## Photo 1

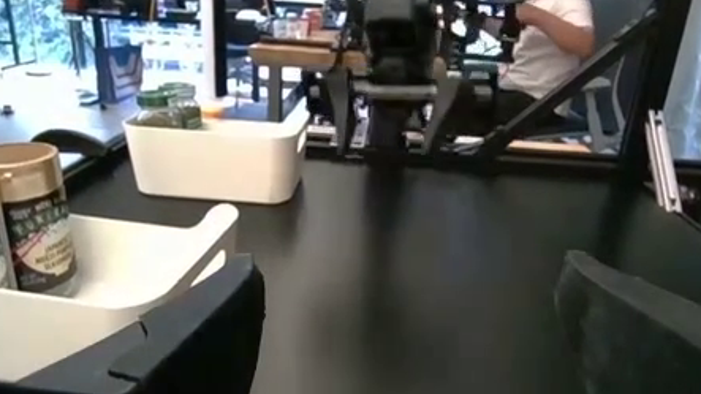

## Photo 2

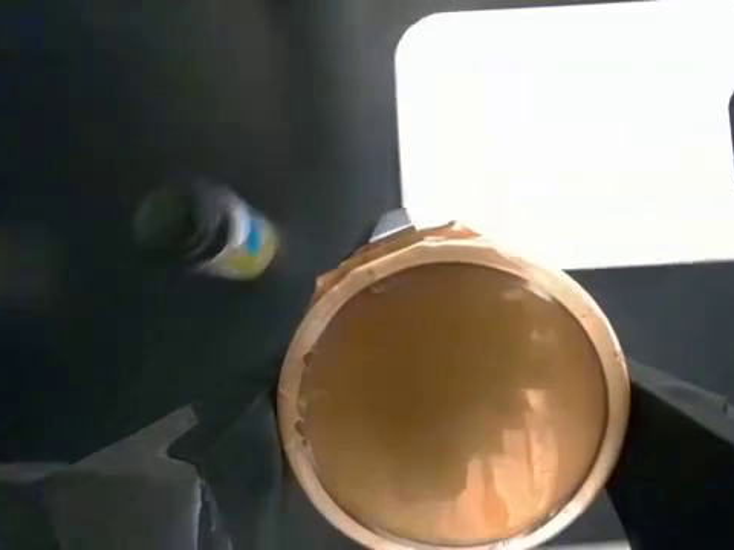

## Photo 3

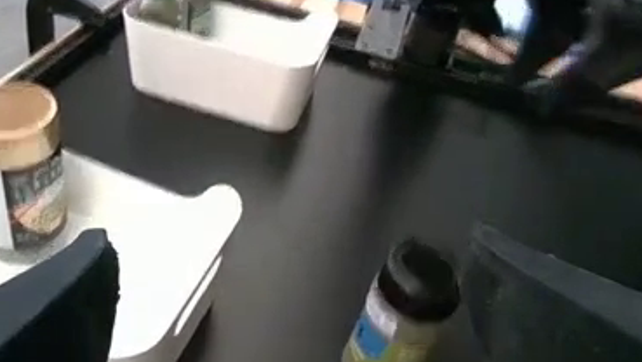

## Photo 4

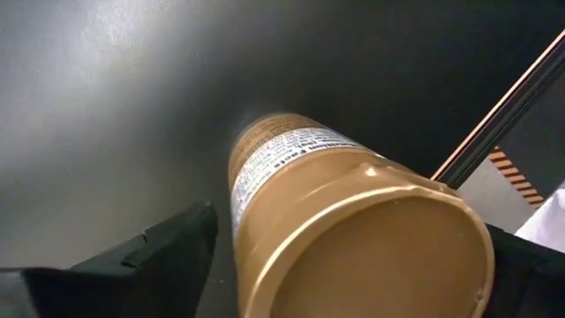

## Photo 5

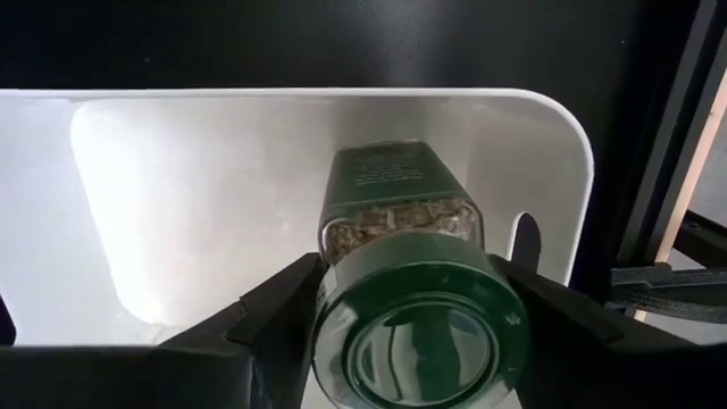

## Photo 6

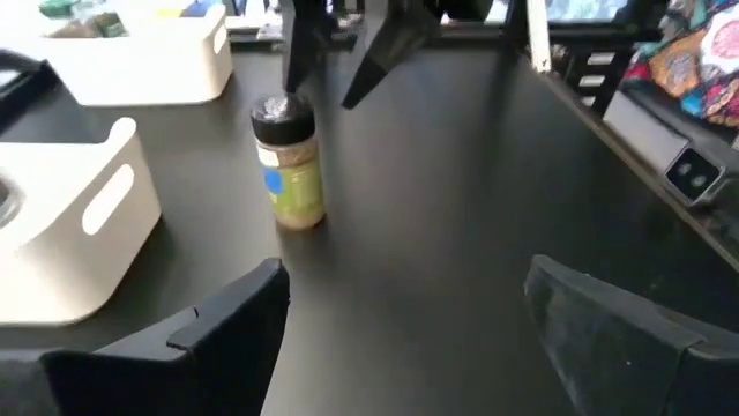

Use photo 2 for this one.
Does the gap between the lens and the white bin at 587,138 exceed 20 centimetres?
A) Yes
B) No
A

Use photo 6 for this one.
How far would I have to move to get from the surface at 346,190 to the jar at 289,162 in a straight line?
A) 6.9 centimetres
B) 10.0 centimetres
B

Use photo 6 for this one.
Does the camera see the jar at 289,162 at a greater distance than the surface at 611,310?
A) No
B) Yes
B

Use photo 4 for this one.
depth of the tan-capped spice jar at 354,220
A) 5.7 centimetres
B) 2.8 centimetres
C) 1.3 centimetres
A

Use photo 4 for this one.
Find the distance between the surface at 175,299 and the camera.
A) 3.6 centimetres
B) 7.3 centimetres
B

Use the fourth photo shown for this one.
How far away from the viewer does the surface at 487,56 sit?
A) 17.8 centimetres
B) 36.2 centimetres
A

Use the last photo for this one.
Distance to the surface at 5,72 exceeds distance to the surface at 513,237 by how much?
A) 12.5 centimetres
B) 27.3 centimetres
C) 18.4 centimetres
C

